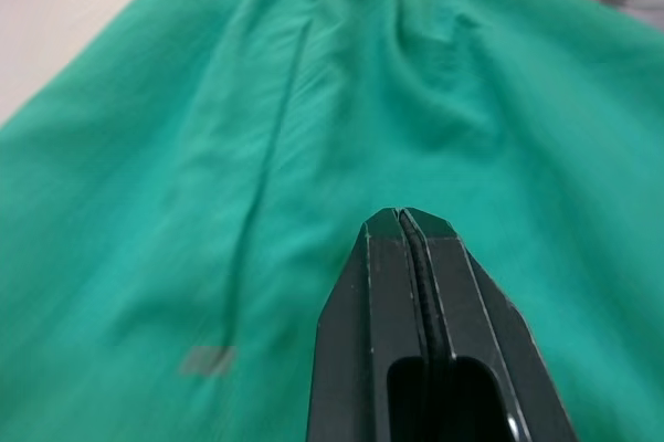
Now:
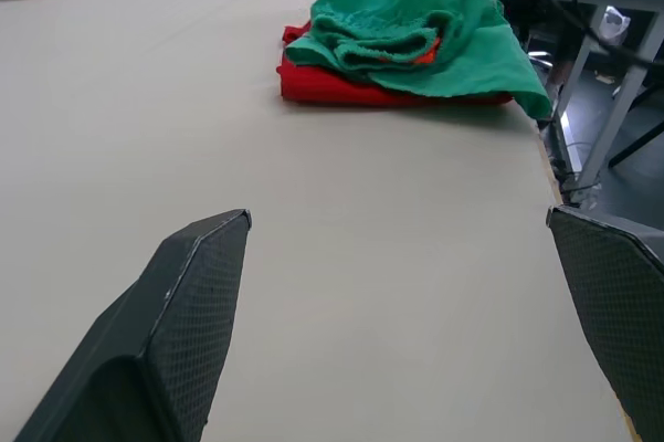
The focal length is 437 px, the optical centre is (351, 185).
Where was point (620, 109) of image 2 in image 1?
out of view
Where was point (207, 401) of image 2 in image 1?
on the gripper
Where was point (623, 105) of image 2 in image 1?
out of view
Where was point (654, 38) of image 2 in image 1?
out of view
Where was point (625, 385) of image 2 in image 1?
on the gripper
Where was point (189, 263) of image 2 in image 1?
on the gripper
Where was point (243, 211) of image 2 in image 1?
on the gripper
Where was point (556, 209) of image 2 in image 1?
on the gripper
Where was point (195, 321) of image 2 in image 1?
on the gripper
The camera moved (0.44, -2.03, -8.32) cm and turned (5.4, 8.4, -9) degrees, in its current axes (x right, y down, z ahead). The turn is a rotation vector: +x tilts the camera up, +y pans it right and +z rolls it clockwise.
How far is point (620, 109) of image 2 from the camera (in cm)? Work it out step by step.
Same point in image 1: out of view, so can't triangulate
Depth: about 112.5 cm
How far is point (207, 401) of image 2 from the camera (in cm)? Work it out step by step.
Same point in image 1: it moves with the camera, so can't triangulate
Depth: about 7.2 cm
